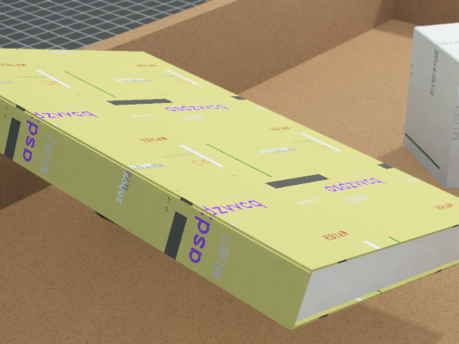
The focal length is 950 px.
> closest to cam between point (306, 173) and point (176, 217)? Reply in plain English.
Comparing how far point (306, 173) and point (176, 217) are from the camera, the nearer is point (176, 217).
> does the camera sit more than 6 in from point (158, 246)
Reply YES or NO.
YES.
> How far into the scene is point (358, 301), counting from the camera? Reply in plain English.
From where the picture was taken, point (358, 301) is about 14.5 in away.
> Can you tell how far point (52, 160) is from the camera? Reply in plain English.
In camera coordinates, point (52, 160) has a depth of 15.6 in.
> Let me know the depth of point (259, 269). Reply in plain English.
Point (259, 269) sits 13.3 in from the camera.
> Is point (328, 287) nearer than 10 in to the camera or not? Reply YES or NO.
NO.
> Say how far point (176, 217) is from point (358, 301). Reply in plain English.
The estimated distance from point (358, 301) to point (176, 217) is 3.1 in.
